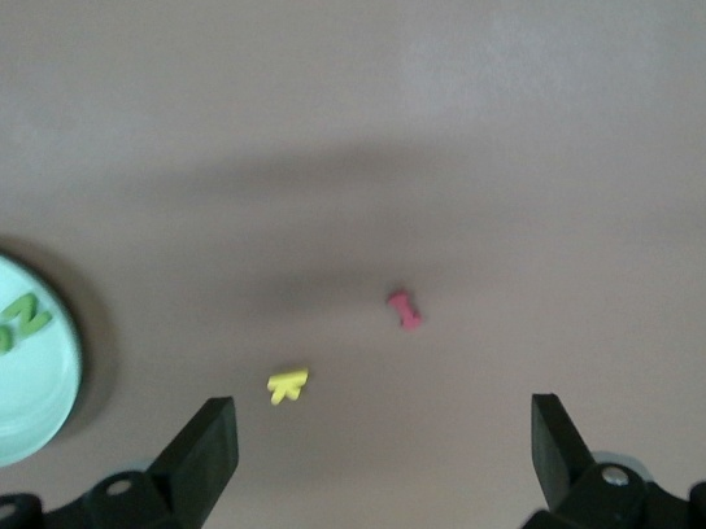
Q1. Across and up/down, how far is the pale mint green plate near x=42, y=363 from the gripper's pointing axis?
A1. left: 0.309 m, down: 0.094 m

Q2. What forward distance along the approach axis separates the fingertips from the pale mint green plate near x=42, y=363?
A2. 0.256 m

